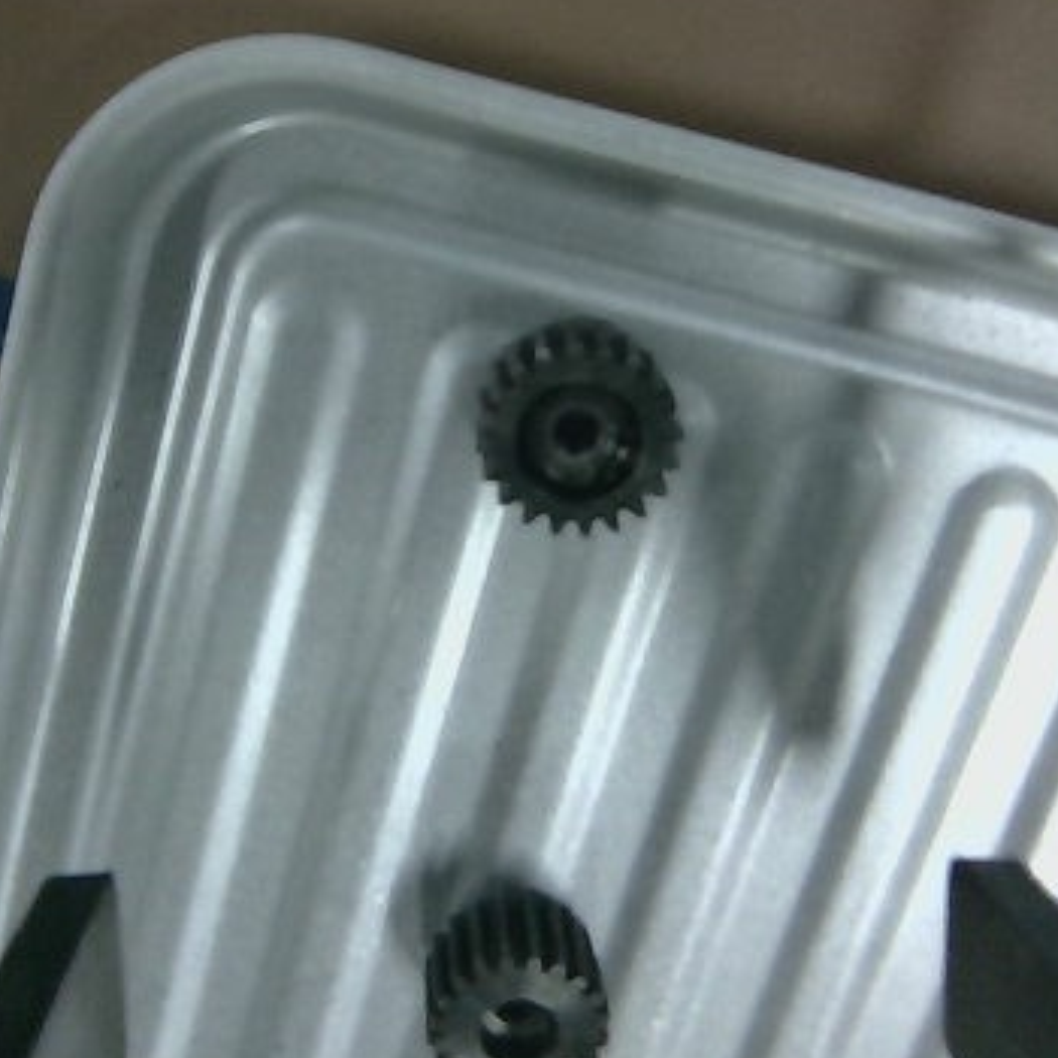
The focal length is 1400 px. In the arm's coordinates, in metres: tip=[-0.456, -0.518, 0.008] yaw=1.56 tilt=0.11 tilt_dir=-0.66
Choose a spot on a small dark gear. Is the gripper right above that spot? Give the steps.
Small dark gear: pixel (578, 433)
Where the gripper would land: (526, 910)
Offset right in the image ≈ 0.005 m
Offset up in the image ≈ 0.056 m
Image right, in the arm's axes = (cos(yaw), sin(yaw)) = (cos(1.56), sin(1.56)) = (0.011, 1.000)
Image up, in the arm's axes = (-sin(yaw), cos(yaw)) = (-1.000, 0.011)
Move = offset right * image right + offset up * image up = 0.005 * (0.011, 1.000) + 0.056 * (-1.000, 0.011) = (-0.056, 0.006) m
New position = tip + move = (-0.456, -0.518) + (-0.056, 0.006) = (-0.512, -0.512) m
Length of the move = sqrt((-0.056)^2 + 0.006^2) = 0.056 m
Lined up (within 0.02 m)? 0.056 >= 0.02, so no
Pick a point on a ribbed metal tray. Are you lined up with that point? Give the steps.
Ribbed metal tray: pixel (1002, 569)
Where the gripper would land: (526, 910)
Offset right in the image ≈ 0.052 m
Offset up in the image ≈ 0.040 m
Image right, in the arm's axes = (cos(yaw), sin(yaw)) = (cos(1.56), sin(1.56)) = (0.011, 1.000)
Image up, in the arm's axes = (-sin(yaw), cos(yaw)) = (-1.000, 0.011)
Move = offset right * image right + offset up * image up = 0.052 * (0.011, 1.000) + 0.040 * (-1.000, 0.011) = (-0.039, 0.052) m
New position = tip + move = (-0.456, -0.518) + (-0.039, 0.052) = (-0.495, -0.466) m
Length of the move = sqrt((-0.039)^2 + 0.052^2) = 0.065 m
Lined up (within 0.02 m)? 0.065 >= 0.02, so no
